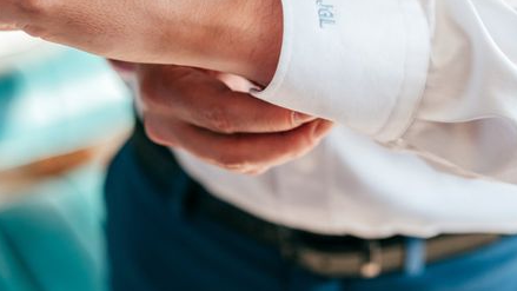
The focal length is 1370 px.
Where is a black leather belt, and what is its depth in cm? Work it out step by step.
Location: (297, 240)
Edge pixels: (141, 166), (495, 240)
Size in pixels = sqrt((495 - 141)**2 + (240 - 166)**2) = 362 px
True size ~ 22.1 cm
Depth = focal length * true size / size in pixels = 1370 * 22.1 / 362 = 83.6 cm
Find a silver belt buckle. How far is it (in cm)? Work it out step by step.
Location: (343, 262)
Edge pixels: (297, 260), (382, 262)
Size in pixels = sqrt((382 - 297)**2 + (262 - 260)**2) = 85 px
True size ~ 5.2 cm
Depth = focal length * true size / size in pixels = 1370 * 5.2 / 85 = 83.8 cm
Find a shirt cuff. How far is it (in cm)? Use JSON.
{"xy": [350, 50], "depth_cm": 65.0}
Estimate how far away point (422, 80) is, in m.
0.65
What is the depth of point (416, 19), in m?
0.65
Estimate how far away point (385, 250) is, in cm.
82.7
